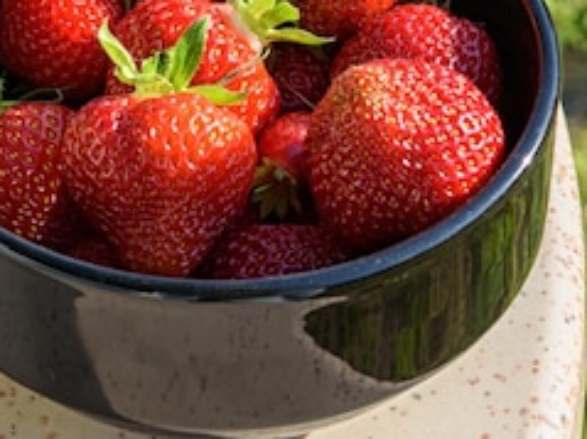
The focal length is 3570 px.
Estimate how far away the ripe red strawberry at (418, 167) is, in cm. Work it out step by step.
Opposite edges: (306, 152), (505, 152)
True size ≈ 4.4 cm
Apparent size = 505 − 306 = 199 px
Distance from the camera = focal length × true size / apparent size = 3570 × 4.4 / 199 = 78.9 cm
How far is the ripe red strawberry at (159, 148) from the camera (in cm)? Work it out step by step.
Opposite edges: (189, 25), (189, 276)
True size ≈ 5.5 cm
Apparent size = 276 − 25 = 251 px
Distance from the camera = focal length × true size / apparent size = 3570 × 5.5 / 251 = 78.2 cm
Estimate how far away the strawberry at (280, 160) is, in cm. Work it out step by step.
Opposite edges: (285, 113), (284, 221)
True size ≈ 2.5 cm
Apparent size = √((285 − 284)² + (221 − 113)²) = 108 px
Distance from the camera = focal length × true size / apparent size = 3570 × 2.5 / 108 = 82.6 cm
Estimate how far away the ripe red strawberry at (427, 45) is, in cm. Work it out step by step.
Opposite edges: (335, 55), (500, 84)
True size ≈ 3.9 cm
Apparent size = √((500 − 335)² + (84 − 55)²) = 168 px
Distance from the camera = focal length × true size / apparent size = 3570 × 3.9 / 168 = 82.9 cm
